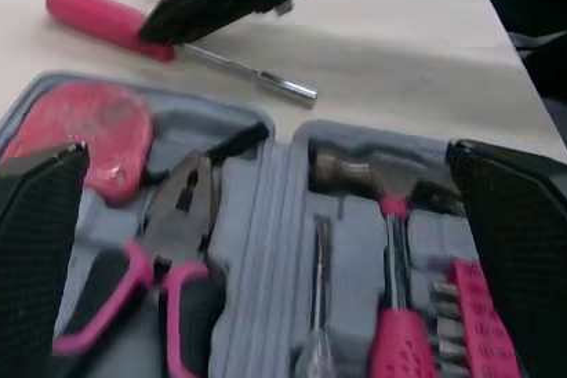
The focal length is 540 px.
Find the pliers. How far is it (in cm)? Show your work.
Position in the image: (168, 257)
Edges: (84, 285), (223, 306)
Size in pixels = sqrt((223 - 84)^2 + (306 - 285)^2) = 141 px
Physical size: about 4.9 cm
Depth = focal length * physical size / size in pixels = 540 * 4.9 / 141 = 18.8 cm
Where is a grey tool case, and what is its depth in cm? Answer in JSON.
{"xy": [264, 236], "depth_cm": 20.8}
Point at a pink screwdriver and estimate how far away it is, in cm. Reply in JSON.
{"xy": [77, 8], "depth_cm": 32.3}
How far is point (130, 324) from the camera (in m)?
0.181
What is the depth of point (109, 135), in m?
0.238
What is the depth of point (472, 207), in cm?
9.4
